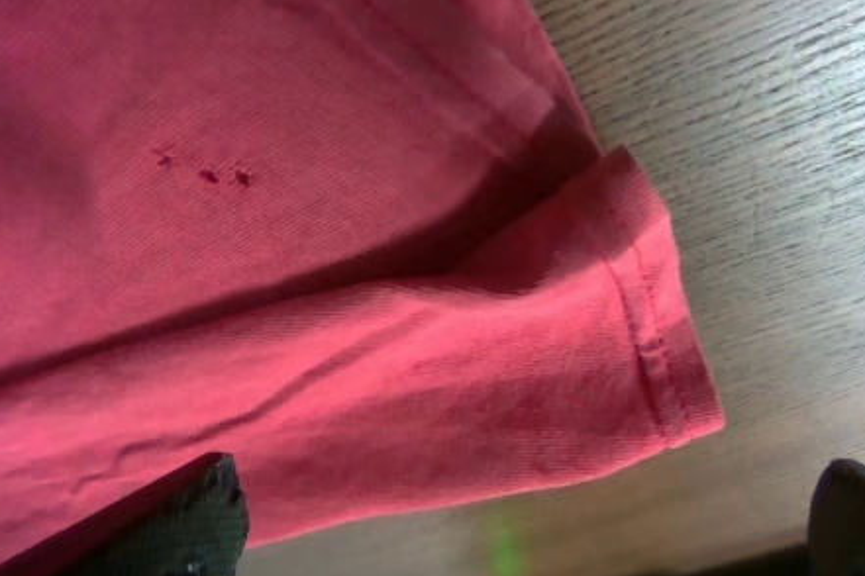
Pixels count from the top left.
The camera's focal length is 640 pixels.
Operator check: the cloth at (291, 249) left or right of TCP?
The answer is left.
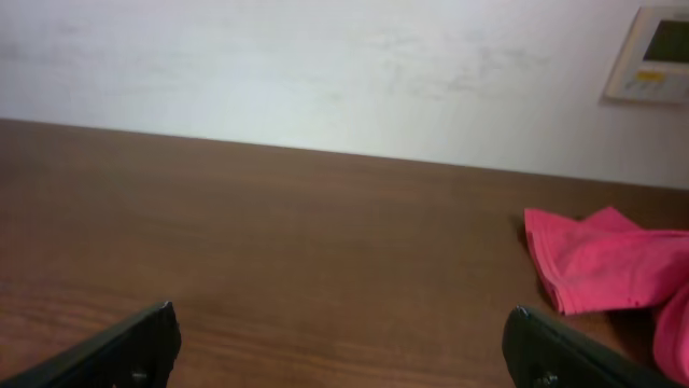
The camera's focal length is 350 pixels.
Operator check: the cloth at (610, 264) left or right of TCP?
The answer is right.
